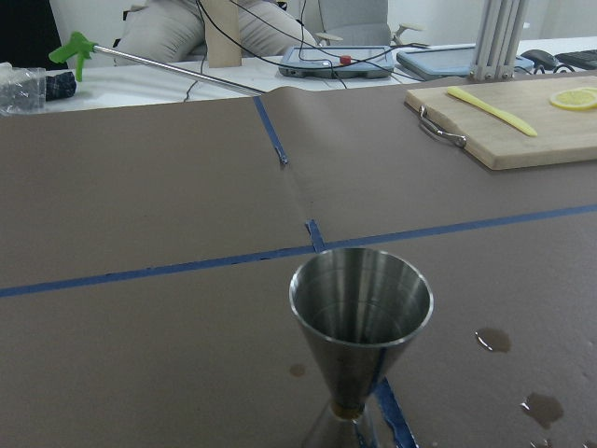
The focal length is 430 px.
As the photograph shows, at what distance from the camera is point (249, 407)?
0.757ft

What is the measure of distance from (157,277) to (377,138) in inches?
11.47

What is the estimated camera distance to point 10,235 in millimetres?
345

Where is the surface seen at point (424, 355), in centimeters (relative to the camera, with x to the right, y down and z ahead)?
(7.5, 7.6, 25.7)

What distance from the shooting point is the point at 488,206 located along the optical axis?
379 millimetres

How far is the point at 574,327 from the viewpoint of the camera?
0.901ft

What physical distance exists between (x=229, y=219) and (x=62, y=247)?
5.12 inches

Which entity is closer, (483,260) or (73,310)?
(73,310)

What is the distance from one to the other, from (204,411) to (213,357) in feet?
0.11

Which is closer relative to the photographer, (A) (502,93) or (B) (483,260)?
(B) (483,260)

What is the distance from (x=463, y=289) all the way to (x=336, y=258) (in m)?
0.16

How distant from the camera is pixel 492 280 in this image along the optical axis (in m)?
0.31

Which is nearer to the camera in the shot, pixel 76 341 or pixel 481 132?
pixel 76 341

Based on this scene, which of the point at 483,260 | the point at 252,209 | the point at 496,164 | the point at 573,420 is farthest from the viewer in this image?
the point at 496,164

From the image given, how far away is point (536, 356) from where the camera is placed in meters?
0.26

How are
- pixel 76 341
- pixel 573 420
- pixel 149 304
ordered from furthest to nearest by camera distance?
pixel 149 304 → pixel 76 341 → pixel 573 420

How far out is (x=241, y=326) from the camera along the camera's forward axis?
27.4cm

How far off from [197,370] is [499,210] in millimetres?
280

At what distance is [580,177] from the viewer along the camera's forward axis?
0.42m

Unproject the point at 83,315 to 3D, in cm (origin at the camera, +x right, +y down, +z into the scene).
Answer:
(-14.0, 5.7, 28.1)

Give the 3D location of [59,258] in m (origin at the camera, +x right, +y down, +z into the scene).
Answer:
(-0.180, 0.024, 0.324)

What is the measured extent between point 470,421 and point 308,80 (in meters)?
0.73

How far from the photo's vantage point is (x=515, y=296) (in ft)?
0.97
